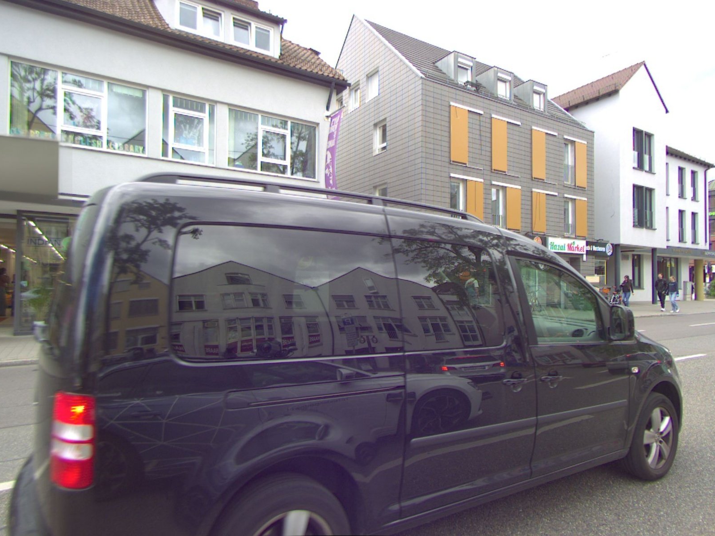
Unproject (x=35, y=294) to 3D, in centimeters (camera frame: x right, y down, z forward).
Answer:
(-104, 8, 138)

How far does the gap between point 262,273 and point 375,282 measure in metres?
0.93

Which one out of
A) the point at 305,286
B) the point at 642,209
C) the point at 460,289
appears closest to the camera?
the point at 305,286

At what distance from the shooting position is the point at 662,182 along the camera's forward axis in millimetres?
33424

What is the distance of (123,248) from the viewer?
1516 millimetres

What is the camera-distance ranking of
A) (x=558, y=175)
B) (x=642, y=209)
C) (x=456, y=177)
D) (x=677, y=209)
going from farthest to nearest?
(x=677, y=209), (x=642, y=209), (x=558, y=175), (x=456, y=177)

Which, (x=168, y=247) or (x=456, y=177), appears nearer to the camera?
(x=168, y=247)

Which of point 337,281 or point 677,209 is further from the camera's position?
point 677,209

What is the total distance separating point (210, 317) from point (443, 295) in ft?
5.07

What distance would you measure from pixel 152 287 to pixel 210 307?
1.66m

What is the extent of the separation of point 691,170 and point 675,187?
9.96ft

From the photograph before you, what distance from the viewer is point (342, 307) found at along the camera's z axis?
273cm

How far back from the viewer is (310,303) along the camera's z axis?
9.90 ft

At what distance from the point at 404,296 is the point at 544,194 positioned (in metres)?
21.0

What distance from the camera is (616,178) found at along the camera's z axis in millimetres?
24943

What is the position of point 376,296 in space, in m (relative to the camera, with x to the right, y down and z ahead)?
(0.10, 0.16, 2.53)

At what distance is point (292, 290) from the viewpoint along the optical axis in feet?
5.83

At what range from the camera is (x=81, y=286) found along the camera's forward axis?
55.0 inches

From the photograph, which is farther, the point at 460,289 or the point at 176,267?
the point at 460,289

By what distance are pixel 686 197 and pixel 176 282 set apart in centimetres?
4293

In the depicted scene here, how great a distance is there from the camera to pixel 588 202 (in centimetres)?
2332

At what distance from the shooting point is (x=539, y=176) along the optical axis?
21.2m

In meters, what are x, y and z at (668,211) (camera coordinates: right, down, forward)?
(23.13, -4.07, 33.56)
